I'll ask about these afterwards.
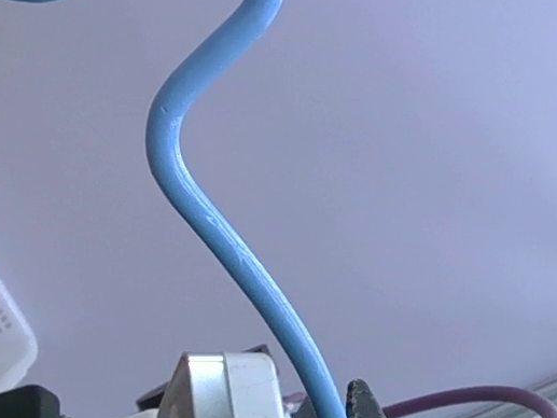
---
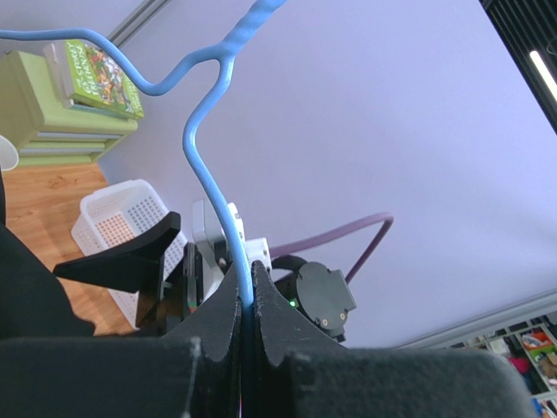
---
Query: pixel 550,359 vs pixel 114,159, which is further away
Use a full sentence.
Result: Between pixel 550,359 and pixel 114,159, the greater distance from the camera belongs to pixel 550,359.
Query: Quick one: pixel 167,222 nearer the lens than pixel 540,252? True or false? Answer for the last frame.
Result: true
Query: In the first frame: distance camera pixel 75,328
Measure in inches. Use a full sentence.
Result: Pixel 75,328 is at a depth of 36.6 inches.
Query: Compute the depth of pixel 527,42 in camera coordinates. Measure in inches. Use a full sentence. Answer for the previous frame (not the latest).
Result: The camera sees pixel 527,42 at a depth of 32.7 inches.
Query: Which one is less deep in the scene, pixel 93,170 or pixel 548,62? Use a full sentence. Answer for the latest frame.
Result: Of the two, pixel 93,170 and pixel 548,62, the one nearest the camera is pixel 93,170.
